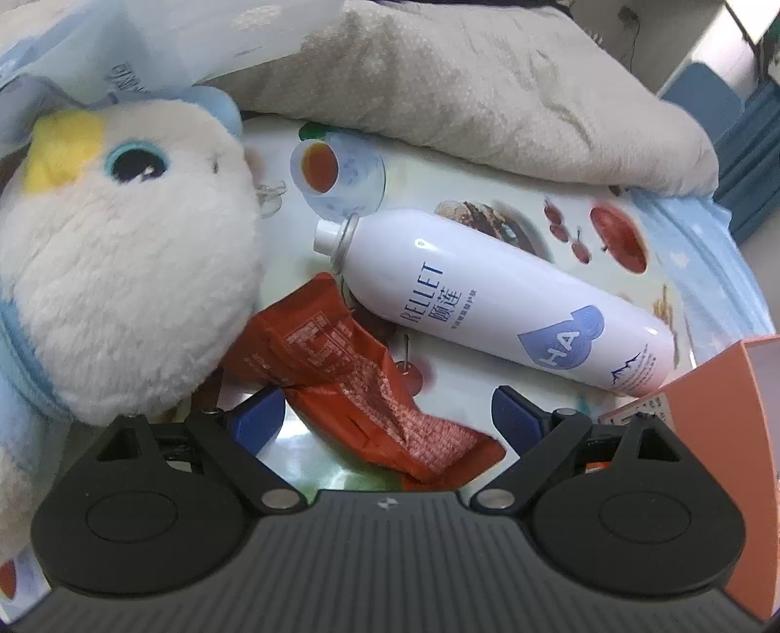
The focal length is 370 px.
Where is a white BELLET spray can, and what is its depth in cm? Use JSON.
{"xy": [423, 271], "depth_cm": 16.0}
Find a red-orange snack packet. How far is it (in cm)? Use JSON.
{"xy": [304, 344], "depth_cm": 14.1}
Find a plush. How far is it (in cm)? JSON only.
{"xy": [131, 249], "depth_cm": 8.0}
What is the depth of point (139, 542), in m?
0.041
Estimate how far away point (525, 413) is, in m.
0.112
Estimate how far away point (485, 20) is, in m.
0.321
